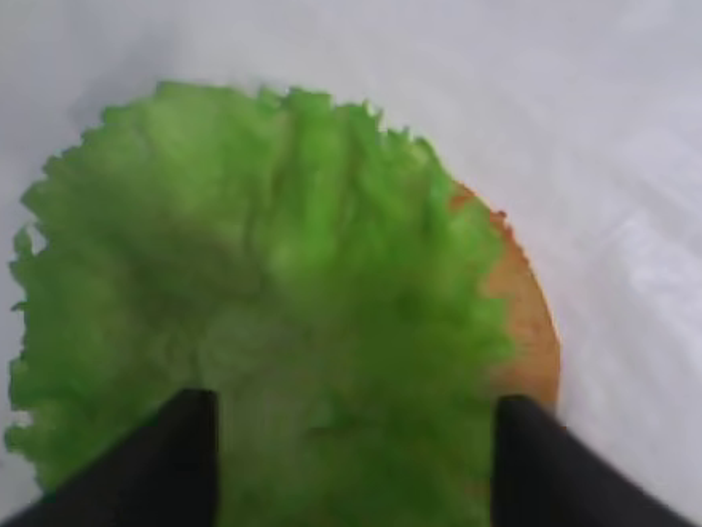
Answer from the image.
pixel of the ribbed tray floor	Not found
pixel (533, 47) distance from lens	6.4 inches
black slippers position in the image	Not in view
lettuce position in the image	(257, 393)
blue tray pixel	Not in this picture
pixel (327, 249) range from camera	6.0 inches
